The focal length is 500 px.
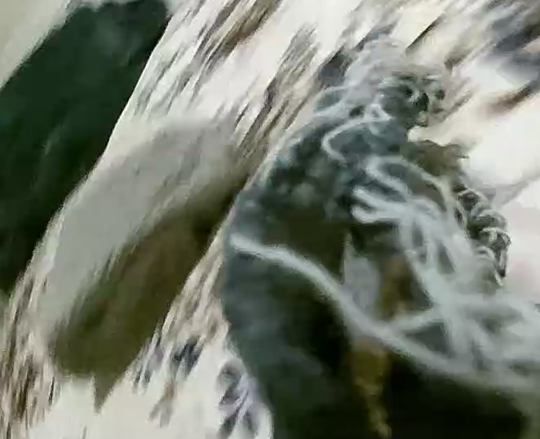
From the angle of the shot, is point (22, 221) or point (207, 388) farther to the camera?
point (22, 221)

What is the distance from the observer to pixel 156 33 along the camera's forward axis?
1757 millimetres

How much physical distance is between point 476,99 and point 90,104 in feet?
4.712

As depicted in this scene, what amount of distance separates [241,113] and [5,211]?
118.8cm

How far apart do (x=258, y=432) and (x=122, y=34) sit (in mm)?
1683

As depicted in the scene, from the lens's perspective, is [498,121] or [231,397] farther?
[231,397]

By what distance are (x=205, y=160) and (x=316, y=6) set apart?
30.8cm

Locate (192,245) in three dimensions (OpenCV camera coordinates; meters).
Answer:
(-0.077, 0.024, 0.487)

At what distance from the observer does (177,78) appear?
1093 millimetres

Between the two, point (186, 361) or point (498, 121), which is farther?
point (186, 361)

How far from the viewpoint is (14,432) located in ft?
2.929

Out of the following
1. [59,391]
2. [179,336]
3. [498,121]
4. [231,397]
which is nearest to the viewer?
[498,121]

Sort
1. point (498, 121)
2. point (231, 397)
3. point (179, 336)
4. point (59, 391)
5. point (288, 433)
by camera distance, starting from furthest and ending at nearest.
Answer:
1. point (59, 391)
2. point (179, 336)
3. point (231, 397)
4. point (498, 121)
5. point (288, 433)

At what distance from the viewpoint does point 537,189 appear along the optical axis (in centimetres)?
23.6

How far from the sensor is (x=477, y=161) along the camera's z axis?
0.913 feet

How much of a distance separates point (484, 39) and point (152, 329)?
0.420 metres

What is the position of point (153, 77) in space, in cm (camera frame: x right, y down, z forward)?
(-34.2, -39.9, 135.6)

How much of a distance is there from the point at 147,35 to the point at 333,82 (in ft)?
4.780

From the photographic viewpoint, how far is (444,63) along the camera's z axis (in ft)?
1.169

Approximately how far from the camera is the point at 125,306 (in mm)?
496

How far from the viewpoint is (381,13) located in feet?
1.592

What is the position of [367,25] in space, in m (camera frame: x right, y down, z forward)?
(0.093, -0.206, 0.494)

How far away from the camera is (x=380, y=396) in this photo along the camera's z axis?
0.070 metres
